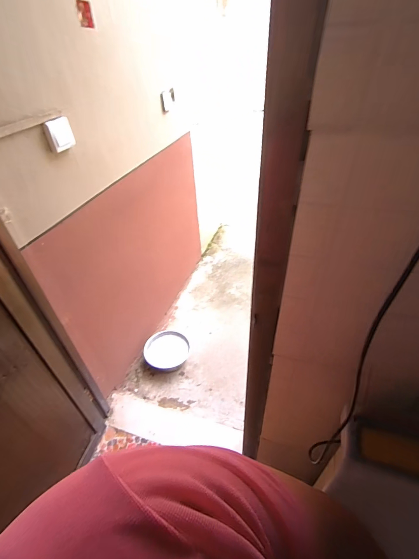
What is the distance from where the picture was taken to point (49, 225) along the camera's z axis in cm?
100.5

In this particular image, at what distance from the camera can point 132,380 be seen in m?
1.63

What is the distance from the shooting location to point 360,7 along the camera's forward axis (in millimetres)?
274

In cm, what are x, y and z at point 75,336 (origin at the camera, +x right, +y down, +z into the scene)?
(-57.1, 24.3, 123.7)

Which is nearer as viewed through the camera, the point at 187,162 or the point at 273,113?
the point at 273,113

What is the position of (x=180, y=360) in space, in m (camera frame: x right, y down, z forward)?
(-0.167, 0.468, 1.677)

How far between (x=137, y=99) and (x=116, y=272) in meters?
0.81

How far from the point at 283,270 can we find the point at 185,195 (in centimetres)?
163.8

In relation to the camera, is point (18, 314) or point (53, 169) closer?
point (18, 314)

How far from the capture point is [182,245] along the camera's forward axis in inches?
83.42

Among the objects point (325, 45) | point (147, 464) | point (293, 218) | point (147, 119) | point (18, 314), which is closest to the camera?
point (147, 464)

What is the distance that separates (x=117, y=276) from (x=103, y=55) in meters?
0.91

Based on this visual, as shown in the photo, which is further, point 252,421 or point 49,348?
point 49,348

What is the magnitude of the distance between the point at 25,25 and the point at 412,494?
1388 millimetres

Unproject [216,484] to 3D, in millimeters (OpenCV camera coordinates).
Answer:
(4, 132, 187)

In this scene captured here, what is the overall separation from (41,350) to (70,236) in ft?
1.43

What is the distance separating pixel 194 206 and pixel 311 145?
186.4 centimetres

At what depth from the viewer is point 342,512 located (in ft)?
0.96

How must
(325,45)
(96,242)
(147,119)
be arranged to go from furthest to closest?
1. (147,119)
2. (96,242)
3. (325,45)

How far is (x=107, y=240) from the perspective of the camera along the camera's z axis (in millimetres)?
1373

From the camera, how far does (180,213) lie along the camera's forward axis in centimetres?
198.4

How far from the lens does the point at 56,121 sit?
3.047ft

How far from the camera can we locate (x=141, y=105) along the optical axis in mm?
1356
